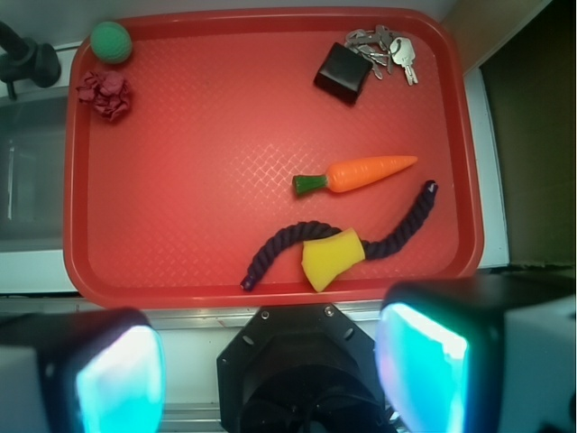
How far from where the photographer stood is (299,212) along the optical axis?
29.9cm

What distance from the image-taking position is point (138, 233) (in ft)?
0.97

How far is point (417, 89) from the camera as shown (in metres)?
0.31

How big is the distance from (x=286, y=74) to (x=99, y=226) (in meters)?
0.25

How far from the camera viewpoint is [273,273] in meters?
0.29

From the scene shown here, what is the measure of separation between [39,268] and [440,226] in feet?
1.39

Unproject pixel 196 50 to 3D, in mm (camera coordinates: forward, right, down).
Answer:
(313, -83, -184)

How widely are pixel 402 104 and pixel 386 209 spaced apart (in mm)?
116

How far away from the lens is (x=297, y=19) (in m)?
0.30

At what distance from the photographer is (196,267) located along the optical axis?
11.57 inches

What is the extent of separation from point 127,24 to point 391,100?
0.961 feet

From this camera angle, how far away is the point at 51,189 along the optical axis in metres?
0.31

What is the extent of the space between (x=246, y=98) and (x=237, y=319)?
0.23 meters

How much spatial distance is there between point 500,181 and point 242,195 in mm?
281

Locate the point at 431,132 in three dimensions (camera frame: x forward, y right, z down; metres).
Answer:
(0.309, 0.167, -0.094)

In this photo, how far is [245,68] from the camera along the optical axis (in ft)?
1.03

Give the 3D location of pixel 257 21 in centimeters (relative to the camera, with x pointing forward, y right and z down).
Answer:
(30.5, -1.8, -21.1)

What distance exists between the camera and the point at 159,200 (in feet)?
0.98
